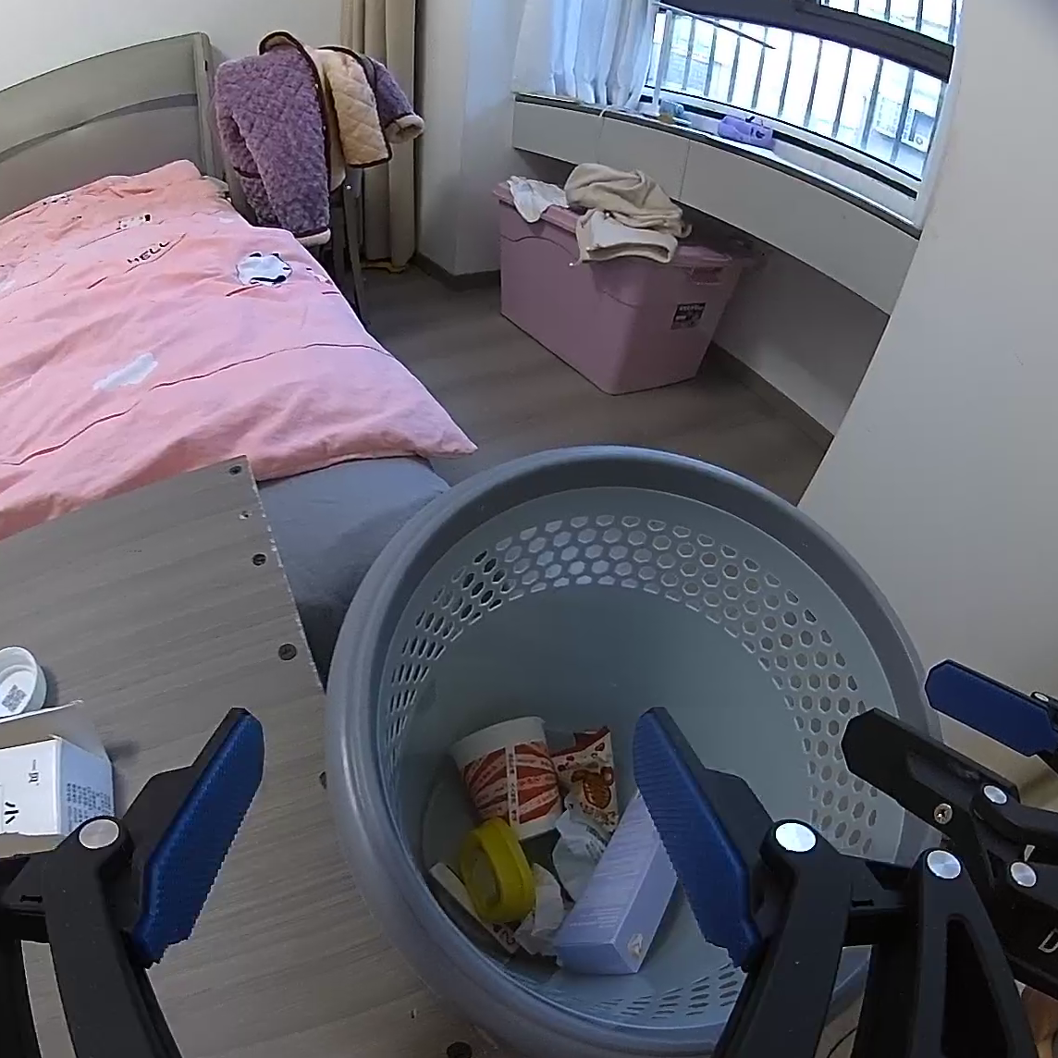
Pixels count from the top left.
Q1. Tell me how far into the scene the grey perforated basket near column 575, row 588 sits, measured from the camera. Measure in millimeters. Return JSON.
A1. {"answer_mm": 317}

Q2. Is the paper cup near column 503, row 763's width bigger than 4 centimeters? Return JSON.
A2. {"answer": true}

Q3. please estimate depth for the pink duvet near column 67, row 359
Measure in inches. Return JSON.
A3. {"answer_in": 22.0}

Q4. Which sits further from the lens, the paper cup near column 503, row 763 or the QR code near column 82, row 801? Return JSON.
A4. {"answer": "paper cup"}

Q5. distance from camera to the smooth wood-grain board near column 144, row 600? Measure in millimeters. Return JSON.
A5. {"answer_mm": 237}

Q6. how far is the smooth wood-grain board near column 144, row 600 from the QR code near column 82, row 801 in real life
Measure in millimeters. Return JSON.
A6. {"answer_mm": 103}

